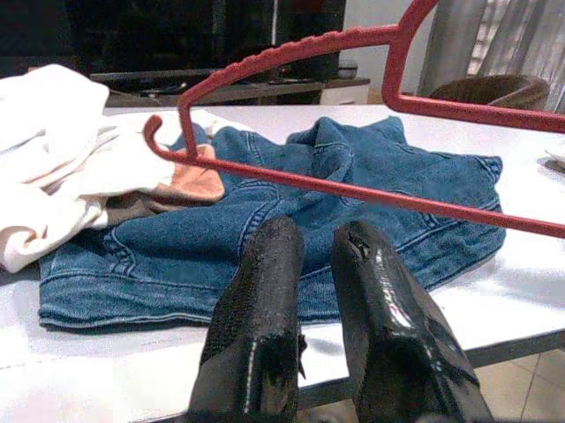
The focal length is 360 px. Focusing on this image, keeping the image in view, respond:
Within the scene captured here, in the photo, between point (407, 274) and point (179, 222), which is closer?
point (407, 274)

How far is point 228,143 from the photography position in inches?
14.44

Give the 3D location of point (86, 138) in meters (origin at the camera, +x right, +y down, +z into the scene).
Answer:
(-0.178, -0.068, 0.312)

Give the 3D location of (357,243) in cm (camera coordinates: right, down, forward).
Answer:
(1.5, 0.6, 7.9)

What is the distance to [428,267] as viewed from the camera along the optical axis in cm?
22.4

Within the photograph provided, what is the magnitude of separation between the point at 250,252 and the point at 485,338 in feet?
0.58

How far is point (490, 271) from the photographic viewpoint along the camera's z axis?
0.25m

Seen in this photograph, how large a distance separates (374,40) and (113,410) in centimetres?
18.2

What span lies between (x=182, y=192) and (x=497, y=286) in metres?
0.23

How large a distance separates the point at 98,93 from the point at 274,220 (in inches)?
12.26

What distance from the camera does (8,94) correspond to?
1.030 feet

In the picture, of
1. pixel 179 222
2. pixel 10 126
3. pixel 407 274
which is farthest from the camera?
pixel 10 126

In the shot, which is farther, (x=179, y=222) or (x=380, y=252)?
(x=179, y=222)

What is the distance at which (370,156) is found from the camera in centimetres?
31.8

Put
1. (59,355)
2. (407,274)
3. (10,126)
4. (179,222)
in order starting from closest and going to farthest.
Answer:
(407,274) < (59,355) < (179,222) < (10,126)

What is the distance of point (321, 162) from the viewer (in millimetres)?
283

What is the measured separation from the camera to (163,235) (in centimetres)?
21.1

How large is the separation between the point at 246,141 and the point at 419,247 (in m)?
0.21

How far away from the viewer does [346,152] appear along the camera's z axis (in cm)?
27.1

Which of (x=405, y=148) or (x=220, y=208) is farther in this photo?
(x=405, y=148)

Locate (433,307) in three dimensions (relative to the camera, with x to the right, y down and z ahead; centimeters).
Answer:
(2.7, 1.8, 6.7)

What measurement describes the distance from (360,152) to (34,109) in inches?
11.27

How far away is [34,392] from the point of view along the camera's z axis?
0.497 feet
